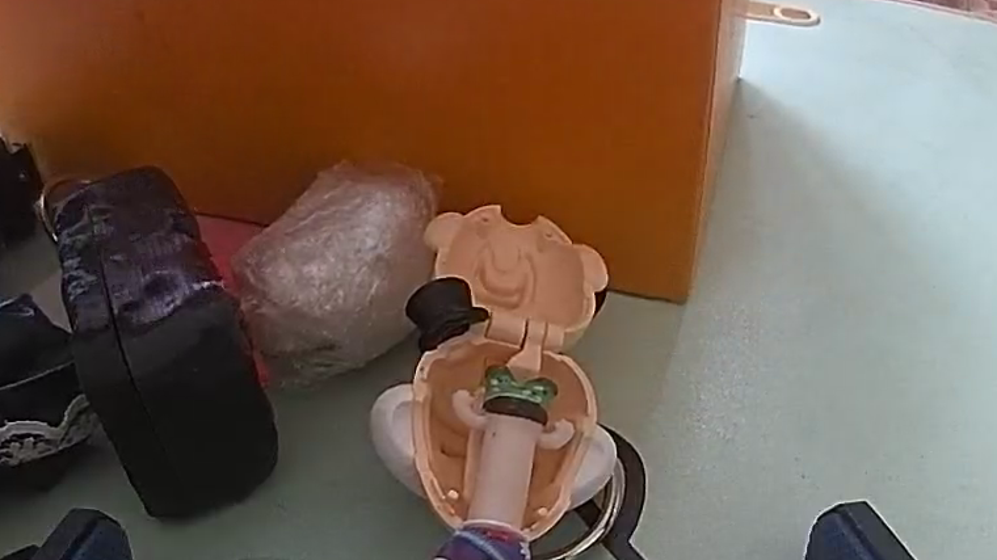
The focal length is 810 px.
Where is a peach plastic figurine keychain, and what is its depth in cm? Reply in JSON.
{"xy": [492, 432], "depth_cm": 11.2}
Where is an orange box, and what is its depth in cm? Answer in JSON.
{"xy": [566, 81], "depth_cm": 13.6}
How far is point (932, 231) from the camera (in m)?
0.18
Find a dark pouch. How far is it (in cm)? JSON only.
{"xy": [164, 354], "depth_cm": 11.1}
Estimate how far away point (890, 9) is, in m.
0.30
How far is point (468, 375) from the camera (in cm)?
12.0
